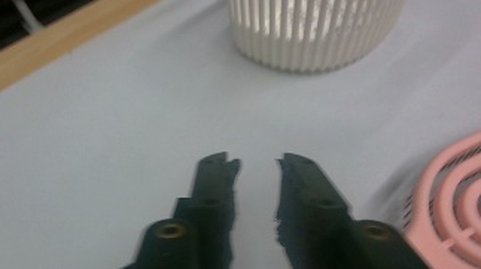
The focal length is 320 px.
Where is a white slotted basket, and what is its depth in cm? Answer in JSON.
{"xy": [304, 31], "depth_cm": 21.1}
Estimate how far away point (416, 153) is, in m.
0.196
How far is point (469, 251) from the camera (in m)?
0.136
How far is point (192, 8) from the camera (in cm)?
30.9
